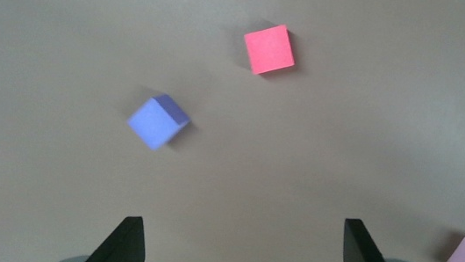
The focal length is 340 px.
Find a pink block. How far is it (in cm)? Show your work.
Pixel: (268, 47)
Edge pixels: (248, 54), (290, 44)
Span in the image = √((290 - 248)² + (54 - 44)²) = 43 px
Physical span ≈ 6.3 cm
Distance from the camera = focal length × physical span / span in the image = 340 × 6.3 / 43 = 49.8 cm
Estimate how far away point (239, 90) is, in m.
0.566
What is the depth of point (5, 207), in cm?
63.0
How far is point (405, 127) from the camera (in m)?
0.553
